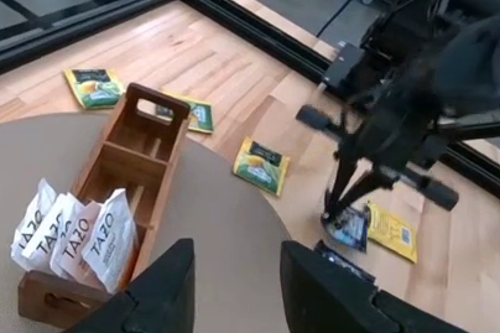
<question>In which direction and by how much should the end effector translate sideways to align with the wooden tray at (x=128, y=168)?</question>
<answer>8.4 centimeters left</answer>
<question>In the approach direction, what's the distance between the fingertips and the wooden tray at (x=128, y=168)?</question>
<answer>~28.0 centimeters</answer>
